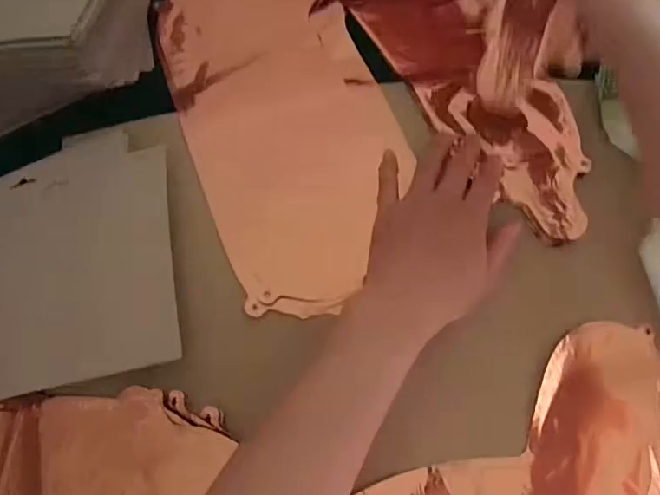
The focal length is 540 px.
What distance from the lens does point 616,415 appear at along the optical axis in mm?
323

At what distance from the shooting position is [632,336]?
34.3 cm

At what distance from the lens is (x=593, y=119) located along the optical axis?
411mm

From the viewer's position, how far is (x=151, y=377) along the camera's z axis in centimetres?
33.7

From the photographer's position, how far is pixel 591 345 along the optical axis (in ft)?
1.117

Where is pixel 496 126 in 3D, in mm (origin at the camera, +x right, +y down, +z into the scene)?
(128, -98, 401)

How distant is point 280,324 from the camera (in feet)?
1.157

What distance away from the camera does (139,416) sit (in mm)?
327

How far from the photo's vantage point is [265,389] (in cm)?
33.4

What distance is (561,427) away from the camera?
1.060 feet
